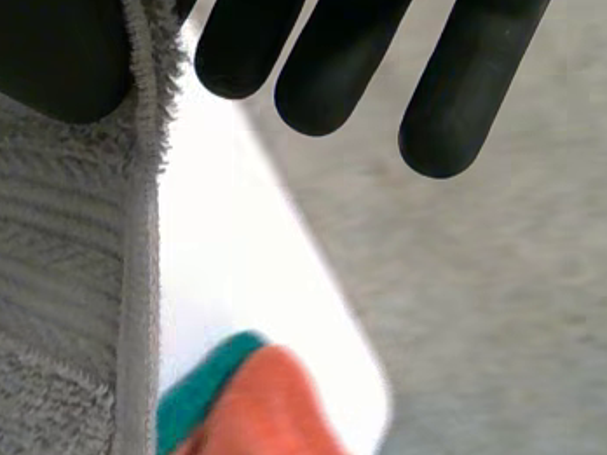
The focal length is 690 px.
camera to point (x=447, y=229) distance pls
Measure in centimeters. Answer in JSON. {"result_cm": 66.7}
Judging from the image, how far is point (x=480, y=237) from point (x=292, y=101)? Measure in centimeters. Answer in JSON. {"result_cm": 54.6}
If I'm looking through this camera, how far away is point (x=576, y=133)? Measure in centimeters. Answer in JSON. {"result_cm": 55.4}
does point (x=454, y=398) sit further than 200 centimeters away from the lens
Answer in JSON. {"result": false}
